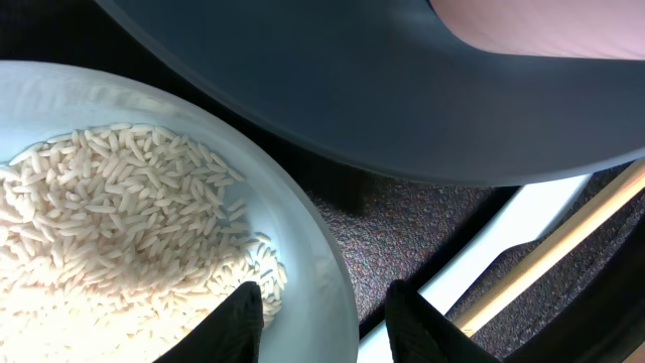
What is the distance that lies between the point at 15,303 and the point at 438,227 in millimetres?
137

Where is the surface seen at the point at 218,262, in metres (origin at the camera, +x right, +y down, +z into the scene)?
(-0.035, 0.027, 0.108)

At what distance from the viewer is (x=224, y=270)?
0.355 ft

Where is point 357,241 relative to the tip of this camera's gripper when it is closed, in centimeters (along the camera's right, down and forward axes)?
(1.3, -1.2, 2.5)

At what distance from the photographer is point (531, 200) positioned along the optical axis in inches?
4.64

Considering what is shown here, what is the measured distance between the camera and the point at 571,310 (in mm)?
140

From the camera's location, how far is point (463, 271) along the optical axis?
12.2 cm

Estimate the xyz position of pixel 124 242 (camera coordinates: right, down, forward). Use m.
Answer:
(-0.061, 0.018, 0.099)

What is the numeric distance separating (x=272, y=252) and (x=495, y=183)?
0.238 ft

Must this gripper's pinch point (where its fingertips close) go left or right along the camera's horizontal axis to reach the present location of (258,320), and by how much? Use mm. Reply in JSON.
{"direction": "left", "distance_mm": 17}

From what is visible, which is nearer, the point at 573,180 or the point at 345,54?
the point at 345,54

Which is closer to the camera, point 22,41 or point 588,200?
point 22,41

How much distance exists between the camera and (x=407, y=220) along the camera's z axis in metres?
0.121

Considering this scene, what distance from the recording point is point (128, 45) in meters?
0.097

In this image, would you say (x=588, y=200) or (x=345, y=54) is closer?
(x=345, y=54)

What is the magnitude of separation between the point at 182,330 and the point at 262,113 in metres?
0.083

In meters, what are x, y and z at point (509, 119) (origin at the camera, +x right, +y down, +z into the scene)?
(0.048, -0.016, 0.085)

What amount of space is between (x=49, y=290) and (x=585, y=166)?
0.474 feet

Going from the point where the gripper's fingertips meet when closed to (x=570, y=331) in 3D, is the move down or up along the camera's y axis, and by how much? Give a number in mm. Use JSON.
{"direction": "down", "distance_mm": 30}

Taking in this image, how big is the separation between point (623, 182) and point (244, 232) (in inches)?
5.24

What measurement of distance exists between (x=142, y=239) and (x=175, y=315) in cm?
2.7

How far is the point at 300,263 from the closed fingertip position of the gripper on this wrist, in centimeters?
1.6

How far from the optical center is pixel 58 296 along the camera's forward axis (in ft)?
0.314

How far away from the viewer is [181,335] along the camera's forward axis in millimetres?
106

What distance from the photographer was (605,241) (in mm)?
134
